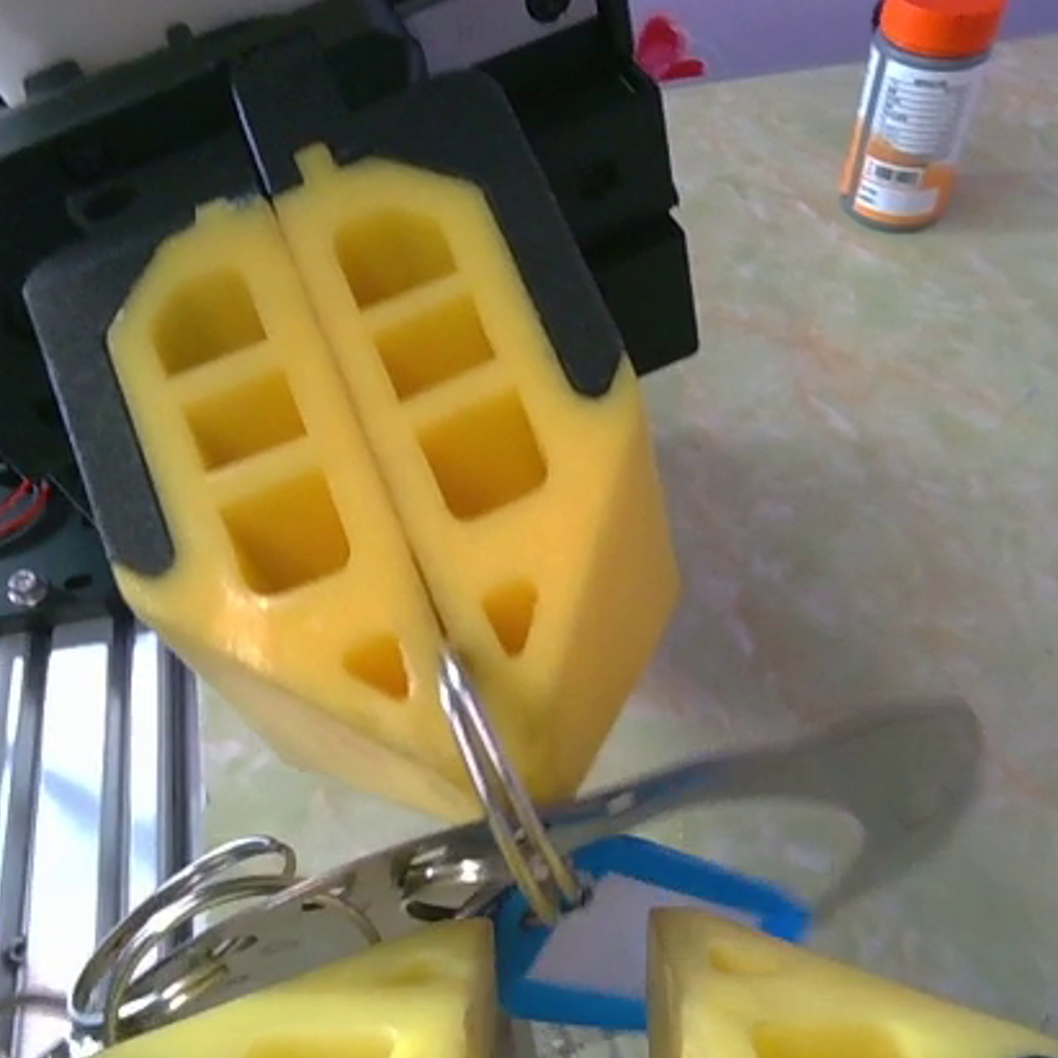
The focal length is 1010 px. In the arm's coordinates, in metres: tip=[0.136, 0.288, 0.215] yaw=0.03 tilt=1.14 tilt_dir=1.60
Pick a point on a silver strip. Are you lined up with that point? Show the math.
Silver strip: at (469, 24)
Spot straight below the gripper: (571, 961)
Offset right in the image ≈ -0.010 m
Offset up in the image ≈ 0.098 m
Image right, in the arm's axes = (cos(yaw), sin(yaw)) = (cos(0.03), sin(0.03)) = (1.000, 0.030)
Image up, in the arm's axes = (-sin(yaw), cos(yaw)) = (-0.030, 1.000)
Move = offset right * image right + offset up * image up = -0.010 * (1.000, 0.030) + 0.098 * (-0.030, 1.000) = (-0.013, 0.098) m
Target = tip + move = (0.136, 0.288) + (-0.013, 0.098) = (0.123, 0.386) m
Length of the move = sqrt((-0.013)^2 + 0.098^2) = 0.099 m
Lined up (within 0.02 m)? 0.099 >= 0.02, so no
